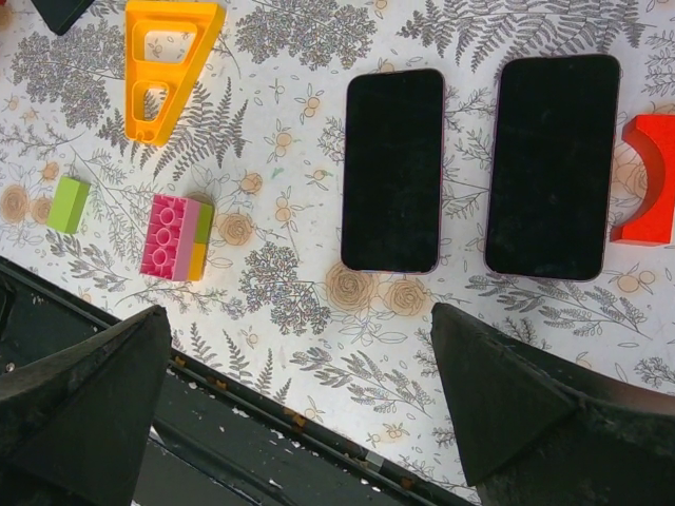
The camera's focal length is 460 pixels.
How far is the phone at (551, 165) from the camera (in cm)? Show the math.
Physical size ≈ 14.6 cm
Edges: (541, 277), (561, 57)
Size in the image = sqrt((561 - 541)^2 + (277 - 57)^2) = 221 px
Depth = focal length * physical size / size in the image = 460 * 14.6 / 221 = 30.4 cm
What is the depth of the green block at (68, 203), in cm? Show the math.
Physical size ≈ 4.9 cm
Edges: (60, 231), (75, 181)
Size in the image = sqrt((75 - 60)^2 + (231 - 181)^2) = 52 px
Depth = focal length * physical size / size in the image = 460 * 4.9 / 52 = 43.3 cm
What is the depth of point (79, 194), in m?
0.42
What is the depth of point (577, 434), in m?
0.07
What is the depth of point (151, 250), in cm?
35.8
